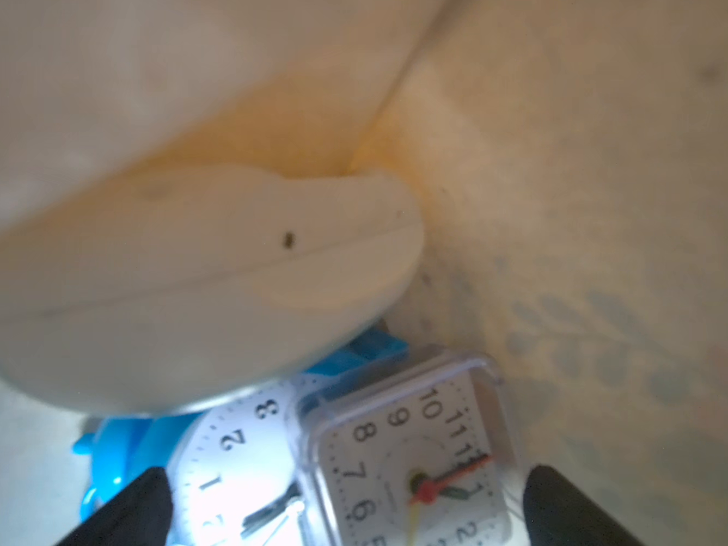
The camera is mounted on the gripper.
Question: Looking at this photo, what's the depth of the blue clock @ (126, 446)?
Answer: 12.5 centimetres.

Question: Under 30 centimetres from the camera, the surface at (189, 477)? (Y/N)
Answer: Y.

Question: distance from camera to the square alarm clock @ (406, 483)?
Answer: 11.0 centimetres.

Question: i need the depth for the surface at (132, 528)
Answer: 7.7 centimetres.

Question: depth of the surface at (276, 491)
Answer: 12.7 centimetres.

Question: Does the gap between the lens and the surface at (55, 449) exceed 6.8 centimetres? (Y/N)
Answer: Y.

